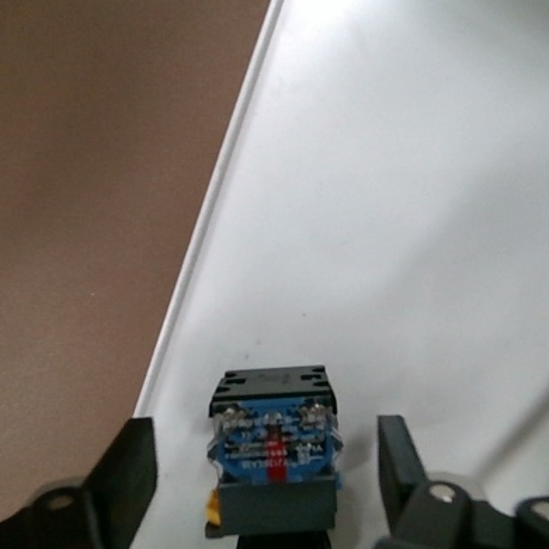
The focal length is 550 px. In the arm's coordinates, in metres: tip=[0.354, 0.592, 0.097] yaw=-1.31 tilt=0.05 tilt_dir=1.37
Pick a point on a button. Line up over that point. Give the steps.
Button: pixel (271, 457)
Where the gripper would land: (265, 437)
Gap right in the image ≈ 0.004 m
Gap up in the image ≈ 0.002 m
Image right, in the arm's axes = (cos(yaw), sin(yaw)) = (cos(-1.31), sin(-1.31)) = (0.258, -0.966)
Image up, in the arm's axes = (-sin(yaw), cos(yaw)) = (0.966, 0.258)
Move = gap right × image right + gap up × image up = 0.004 × (0.258, -0.966) + 0.002 × (0.966, 0.258) = (0.003, -0.003) m
Goal = tip + move = (0.354, 0.592) + (0.003, -0.003) = (0.357, 0.589) m
Length of the move = √(0.003² + (-0.003)²) = 0.004 m
Lined up already (within 0.02 m)? 0.004 < 0.02, so yes
